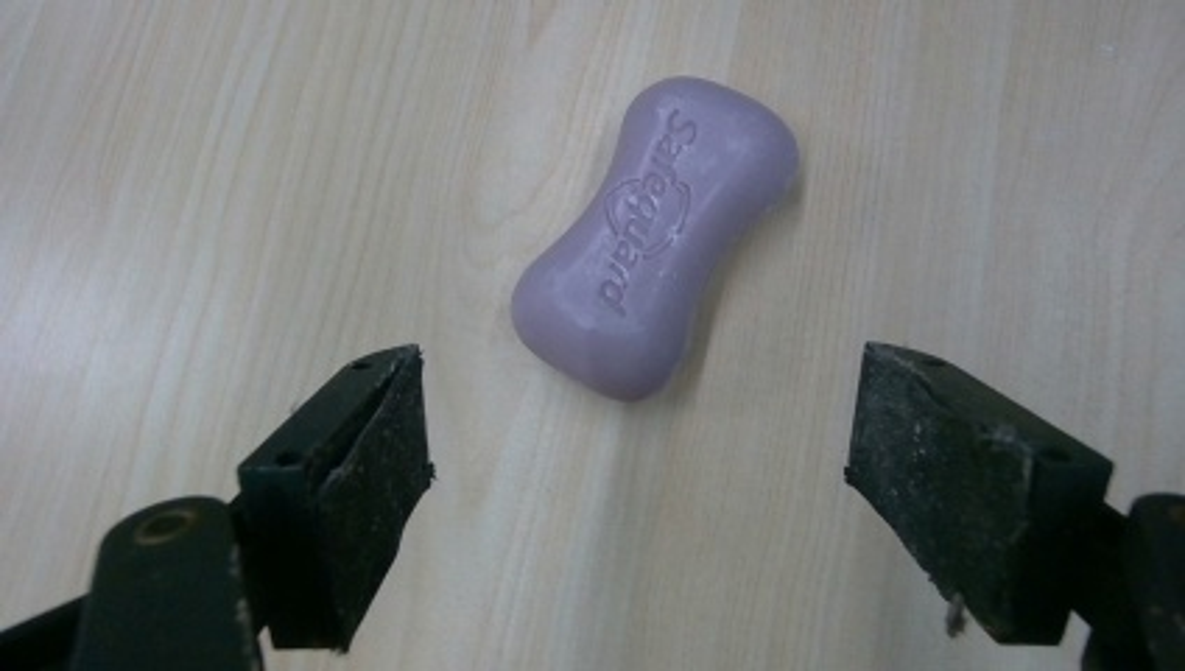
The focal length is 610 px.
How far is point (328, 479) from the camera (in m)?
0.068
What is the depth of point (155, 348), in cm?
21.2
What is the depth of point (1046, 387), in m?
0.163
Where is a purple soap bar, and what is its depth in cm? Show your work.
Position in the image: (705, 157)
Edges: (567, 374), (739, 96)
Size in pixels = √((739 − 567)² + (374 − 96)²) = 327 px
Actual size ≈ 8.8 cm
Distance from the camera = focal length × actual size ÷ size in pixels = 610 × 8.8 ÷ 327 = 16.4 cm
